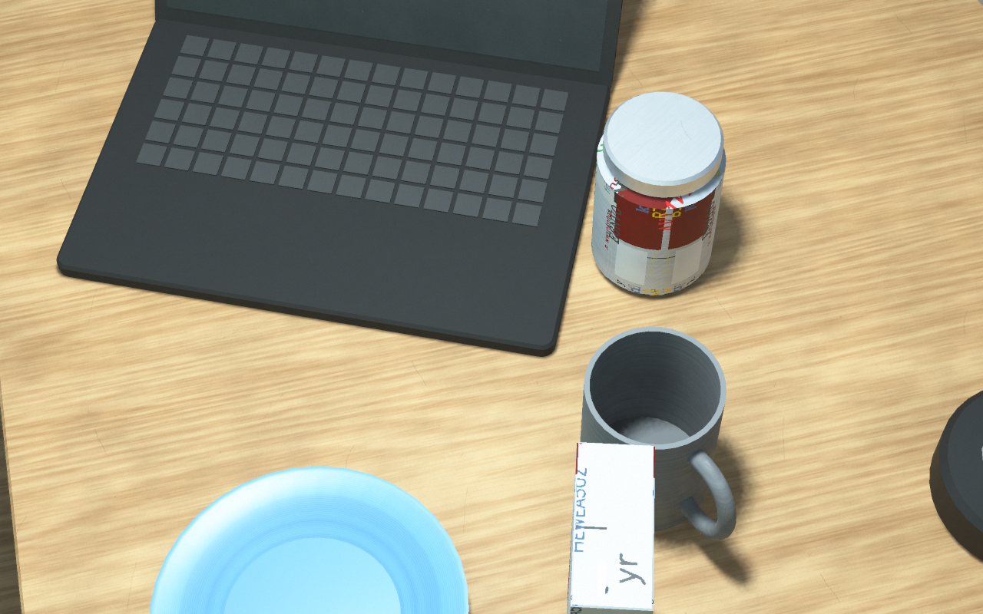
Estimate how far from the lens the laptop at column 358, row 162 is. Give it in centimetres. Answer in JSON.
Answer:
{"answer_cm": 110.9}
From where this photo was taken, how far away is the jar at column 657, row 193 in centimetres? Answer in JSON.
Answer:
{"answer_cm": 97.7}
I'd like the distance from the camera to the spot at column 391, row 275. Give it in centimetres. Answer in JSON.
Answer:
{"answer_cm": 106.2}
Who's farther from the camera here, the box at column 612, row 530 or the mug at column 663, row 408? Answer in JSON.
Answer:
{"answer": "mug"}
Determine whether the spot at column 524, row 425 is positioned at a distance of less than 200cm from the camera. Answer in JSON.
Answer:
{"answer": true}
